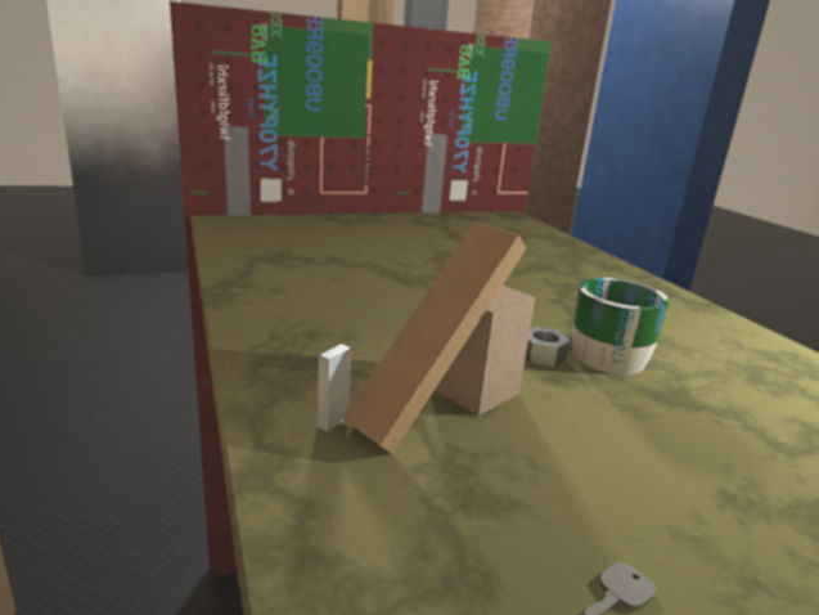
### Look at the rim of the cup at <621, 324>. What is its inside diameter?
7 cm

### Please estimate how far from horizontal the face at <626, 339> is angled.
87 deg

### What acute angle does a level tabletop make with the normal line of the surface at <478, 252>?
45 deg

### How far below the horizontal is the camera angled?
22 deg

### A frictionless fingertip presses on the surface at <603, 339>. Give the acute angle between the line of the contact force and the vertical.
86 deg

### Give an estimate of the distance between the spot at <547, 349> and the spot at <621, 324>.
7 cm

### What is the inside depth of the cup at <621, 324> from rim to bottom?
6 cm

